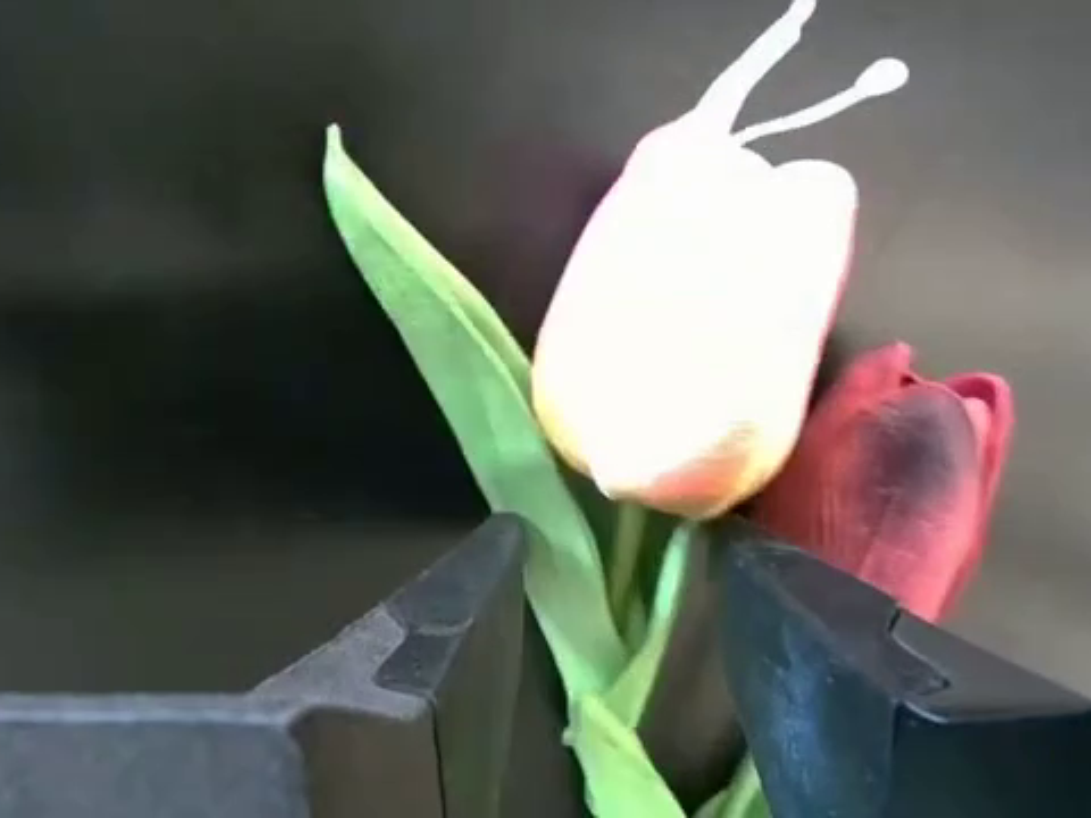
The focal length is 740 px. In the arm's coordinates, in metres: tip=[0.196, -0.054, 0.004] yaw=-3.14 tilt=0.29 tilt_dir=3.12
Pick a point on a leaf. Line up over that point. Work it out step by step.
Leaf: at (594, 614)
Where the gripper would land: (620, 544)
Error right in the picture ≈ -0.007 m
Error up in the picture ≈ -0.006 m
Picture right, in the arm's axes = (cos(yaw), sin(yaw)) = (cos(-3.14), sin(-3.14)) = (-1.000, -0.002)
Picture up, in the arm's axes = (-sin(yaw), cos(yaw)) = (0.002, -1.000)
Move = error right × picture right + error up × picture up = -0.007 × (-1.000, -0.002) + (-0.006) × (0.002, -1.000) = (0.007, 0.006) m
Target = tip + move = (0.196, -0.054) + (0.007, 0.006) = (0.203, -0.048) m
Distance to move = √(0.007² + 0.006²) = 0.009 m
Already lined up (within 0.02 m)? 0.009 < 0.02, so yes
